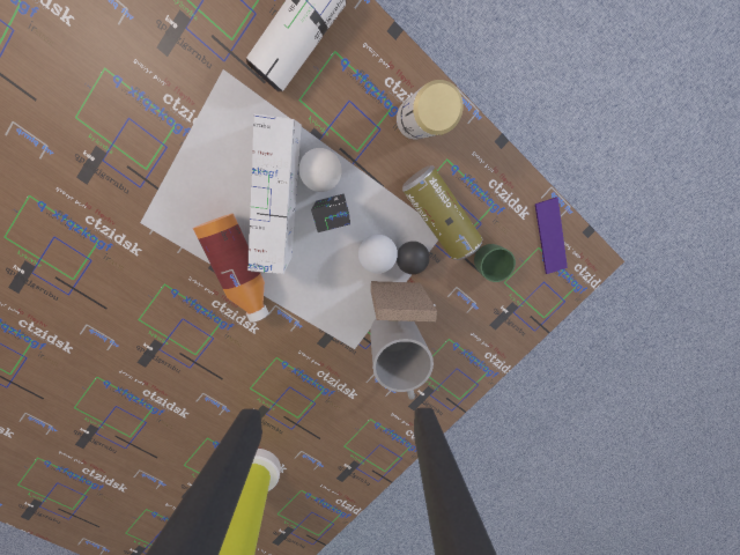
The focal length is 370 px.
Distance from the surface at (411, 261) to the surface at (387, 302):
7.0cm
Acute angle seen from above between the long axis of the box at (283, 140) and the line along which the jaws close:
82 degrees
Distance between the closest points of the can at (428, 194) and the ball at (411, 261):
2.0cm
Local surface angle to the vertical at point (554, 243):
90 degrees
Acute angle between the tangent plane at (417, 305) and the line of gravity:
2 degrees
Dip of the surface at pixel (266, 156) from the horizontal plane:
0 degrees
